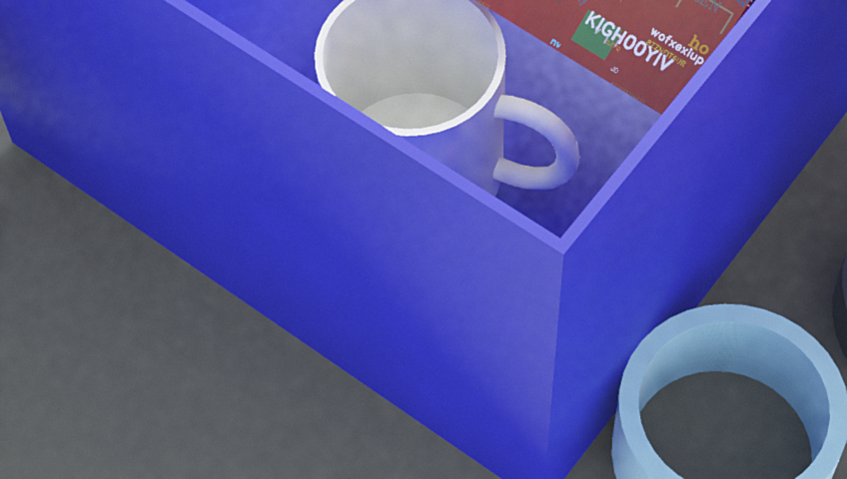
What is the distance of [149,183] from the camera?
838 mm

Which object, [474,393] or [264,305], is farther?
[264,305]

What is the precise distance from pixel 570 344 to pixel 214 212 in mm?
179

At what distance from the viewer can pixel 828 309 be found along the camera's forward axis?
0.867 m

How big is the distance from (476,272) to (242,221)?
0.477ft

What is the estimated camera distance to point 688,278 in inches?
32.34

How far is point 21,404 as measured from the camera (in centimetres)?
85.4

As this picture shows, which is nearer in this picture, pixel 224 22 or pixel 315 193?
pixel 315 193

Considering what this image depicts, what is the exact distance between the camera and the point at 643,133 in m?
0.910

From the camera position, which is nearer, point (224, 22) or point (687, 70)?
point (687, 70)

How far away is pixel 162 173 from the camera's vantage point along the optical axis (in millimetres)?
818

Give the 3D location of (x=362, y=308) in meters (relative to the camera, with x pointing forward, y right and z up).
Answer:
(0.788, -0.024, -0.027)

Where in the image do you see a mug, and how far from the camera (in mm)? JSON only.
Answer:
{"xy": [436, 85], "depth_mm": 910}

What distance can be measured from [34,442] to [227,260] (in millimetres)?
112

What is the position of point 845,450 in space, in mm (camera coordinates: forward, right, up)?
(835, 177, -89)

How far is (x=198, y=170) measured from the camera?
789 millimetres

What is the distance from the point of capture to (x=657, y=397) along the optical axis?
849mm

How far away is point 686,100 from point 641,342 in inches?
6.77
